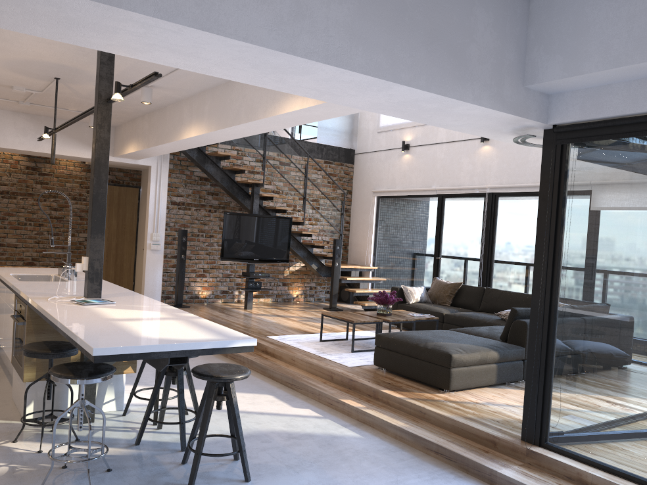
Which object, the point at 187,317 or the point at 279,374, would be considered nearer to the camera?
the point at 187,317

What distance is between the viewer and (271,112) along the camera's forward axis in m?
4.85

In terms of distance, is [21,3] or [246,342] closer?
[21,3]

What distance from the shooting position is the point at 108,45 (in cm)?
260

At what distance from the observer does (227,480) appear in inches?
134

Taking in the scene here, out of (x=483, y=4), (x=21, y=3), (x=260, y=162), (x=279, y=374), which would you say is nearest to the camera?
(x=21, y=3)

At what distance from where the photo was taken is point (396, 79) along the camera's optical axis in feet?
9.59

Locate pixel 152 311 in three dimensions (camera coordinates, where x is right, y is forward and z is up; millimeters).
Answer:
(-1103, 3768, -444)

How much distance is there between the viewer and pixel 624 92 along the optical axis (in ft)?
10.7

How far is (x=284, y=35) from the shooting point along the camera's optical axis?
2543 millimetres

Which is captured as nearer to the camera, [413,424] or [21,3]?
[21,3]

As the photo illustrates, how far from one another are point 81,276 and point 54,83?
82.1 inches

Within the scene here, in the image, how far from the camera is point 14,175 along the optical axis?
376 inches

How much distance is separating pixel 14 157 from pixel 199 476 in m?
7.97

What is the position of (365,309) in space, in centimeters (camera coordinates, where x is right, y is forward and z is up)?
(72, 1005, -115)

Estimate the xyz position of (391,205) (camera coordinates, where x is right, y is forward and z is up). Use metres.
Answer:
(1.22, 10.47, 0.67)

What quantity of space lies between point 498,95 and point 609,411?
1954 millimetres

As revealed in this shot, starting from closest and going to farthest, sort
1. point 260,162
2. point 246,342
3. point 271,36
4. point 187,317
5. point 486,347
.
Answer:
point 271,36
point 246,342
point 187,317
point 486,347
point 260,162

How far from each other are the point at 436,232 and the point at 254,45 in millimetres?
7399

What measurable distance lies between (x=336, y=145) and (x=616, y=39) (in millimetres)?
8080

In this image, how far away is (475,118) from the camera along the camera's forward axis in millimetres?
3615

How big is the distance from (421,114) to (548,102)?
80 centimetres

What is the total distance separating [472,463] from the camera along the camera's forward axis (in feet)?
12.1
